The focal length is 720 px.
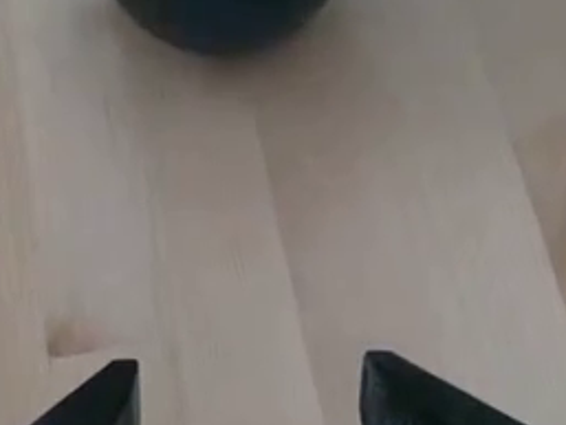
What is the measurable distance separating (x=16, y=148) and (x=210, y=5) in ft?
0.34

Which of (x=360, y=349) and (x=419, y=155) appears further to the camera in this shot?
(x=419, y=155)

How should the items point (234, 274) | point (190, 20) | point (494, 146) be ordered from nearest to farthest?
point (190, 20)
point (234, 274)
point (494, 146)

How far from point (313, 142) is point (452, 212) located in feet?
0.19

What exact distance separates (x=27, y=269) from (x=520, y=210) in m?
0.19

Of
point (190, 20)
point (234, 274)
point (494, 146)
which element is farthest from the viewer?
point (494, 146)

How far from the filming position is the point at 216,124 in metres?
0.29

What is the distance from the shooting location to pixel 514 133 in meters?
0.29

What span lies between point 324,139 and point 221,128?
0.135ft

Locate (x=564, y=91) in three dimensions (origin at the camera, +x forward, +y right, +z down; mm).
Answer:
(301, 108, -46)

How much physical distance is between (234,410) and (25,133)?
141 mm

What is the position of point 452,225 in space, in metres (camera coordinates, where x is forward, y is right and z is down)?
(0.279, 0.062, 0.006)

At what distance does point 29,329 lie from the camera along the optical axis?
258 millimetres

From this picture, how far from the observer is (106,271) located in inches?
10.51

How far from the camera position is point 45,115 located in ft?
0.95

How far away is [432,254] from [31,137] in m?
0.17

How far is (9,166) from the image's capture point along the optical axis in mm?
282

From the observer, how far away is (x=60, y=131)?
28.8 centimetres

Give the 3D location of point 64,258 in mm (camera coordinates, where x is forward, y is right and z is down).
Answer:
(269, -84, 18)

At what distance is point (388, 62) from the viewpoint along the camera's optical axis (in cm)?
30.3

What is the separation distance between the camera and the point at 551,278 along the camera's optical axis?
273 mm

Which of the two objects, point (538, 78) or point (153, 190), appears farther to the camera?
point (538, 78)
